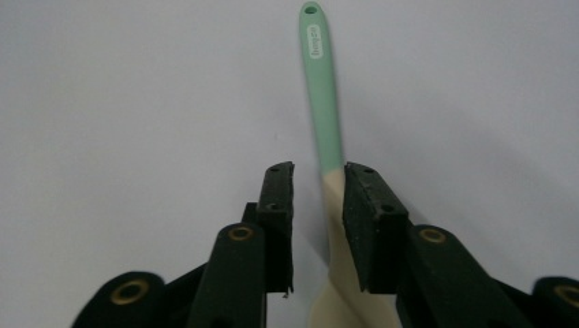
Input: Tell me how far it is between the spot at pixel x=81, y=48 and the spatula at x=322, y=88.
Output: 159 mm
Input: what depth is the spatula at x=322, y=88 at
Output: 152 mm
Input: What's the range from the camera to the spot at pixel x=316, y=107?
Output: 149 mm
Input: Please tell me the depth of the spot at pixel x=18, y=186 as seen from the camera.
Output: 158 mm
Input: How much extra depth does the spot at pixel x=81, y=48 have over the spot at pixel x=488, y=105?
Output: 47 mm
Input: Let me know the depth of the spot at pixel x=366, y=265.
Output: 74 mm
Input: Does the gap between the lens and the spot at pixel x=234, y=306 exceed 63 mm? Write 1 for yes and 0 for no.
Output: 0
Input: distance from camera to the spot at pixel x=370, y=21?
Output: 170 mm
